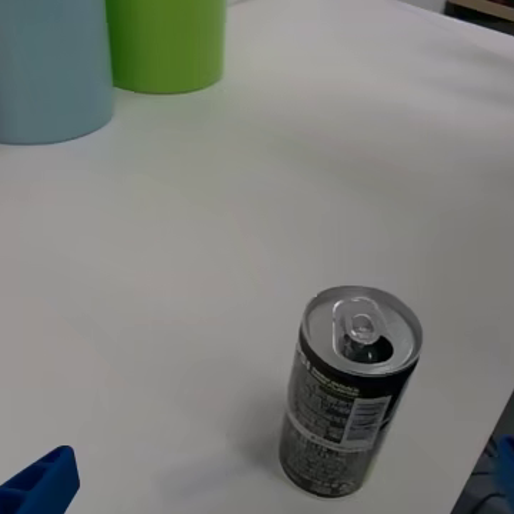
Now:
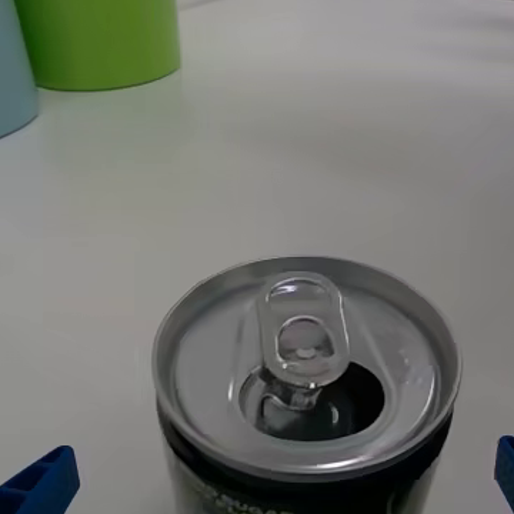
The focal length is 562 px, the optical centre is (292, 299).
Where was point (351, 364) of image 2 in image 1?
[380, 336]
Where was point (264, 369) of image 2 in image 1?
[346, 334]
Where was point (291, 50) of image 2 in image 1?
[313, 67]
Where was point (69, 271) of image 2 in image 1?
[167, 252]
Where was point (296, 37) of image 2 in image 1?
[316, 54]
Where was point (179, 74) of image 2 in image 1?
[222, 83]
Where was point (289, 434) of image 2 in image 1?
[353, 359]
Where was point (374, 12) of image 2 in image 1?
[382, 32]
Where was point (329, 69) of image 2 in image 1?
[343, 91]
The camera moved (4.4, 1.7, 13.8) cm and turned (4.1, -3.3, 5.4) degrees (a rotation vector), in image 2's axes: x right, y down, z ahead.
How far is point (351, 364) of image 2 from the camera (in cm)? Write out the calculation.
Same point in image 1: (380, 336)
Lens distortion: small
Corrected for the turn = (380, 336) rotated by (-4.1, 3.3, -5.4) degrees = (419, 367)
Disparity in x = 419 − 351 = 68 px
Pixels from centre = 419 − 292 = 127 px
Depth = (focal length × move right − pixels from centre × move ahead) ÷ disparity = (562 × 4.4 − 127 × 13.8) ÷ 68 = (2472.8 − 1752.6) ÷ 68 = 720.2 ÷ 68 = 10.6 cm
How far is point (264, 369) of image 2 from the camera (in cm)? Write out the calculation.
Same point in image 1: (346, 334)
Lens distortion: small
Corrected for the turn = (346, 334) rotated by (-4.1, 3.3, -5.4) degrees = (384, 368)
Disparity in x = 384 − 264 = 120 px
Pixels from centre = 384 − 292 = 92 px
Depth = (focal length × move right − pixels from centre × move ahead) ÷ disparity = (562 × 4.4 − 92 × 13.8) ÷ 120 = (2472.8 − 1269.6) ÷ 120 = 1203.2 ÷ 120 = 10.0 cm
